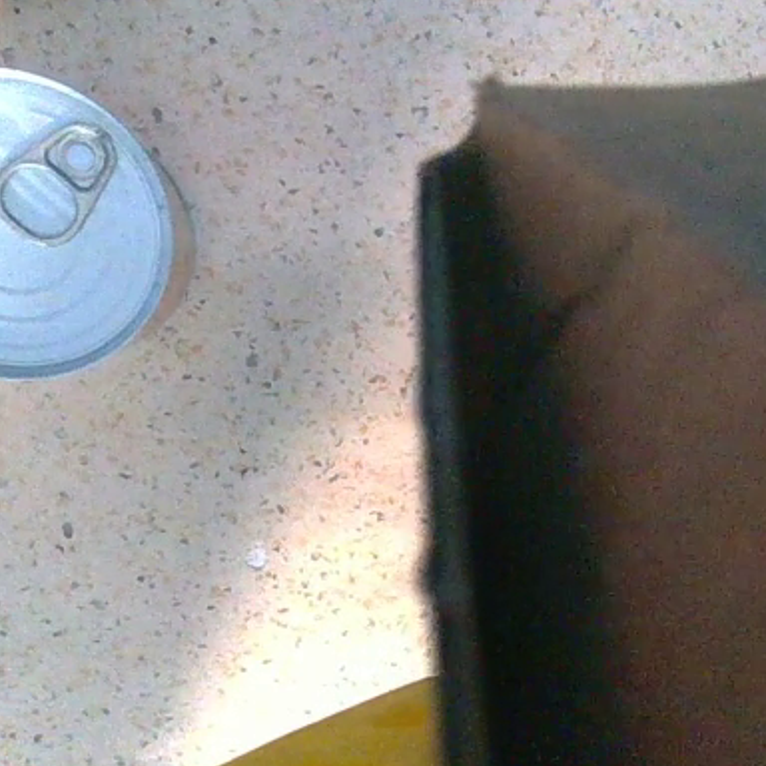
Q1. Before approaching the can located at (16, 232), how far must I move horizontally and vertically to be lined up?
1. left: 0.114 m, then up: 0.031 m 2. right: 0.114 m, then down: 0.031 m 3. right: 0.114 m, then up: 0.031 m 4. left: 0.114 m, then down: 0.031 m
A1. 1.

Q2. How far forward of the tool tip is the can located at (16, 232), along the tool axis?
1. 0.587 m 2. 0.057 m 3. 0.270 m 4. 0.124 m
A2. 4.

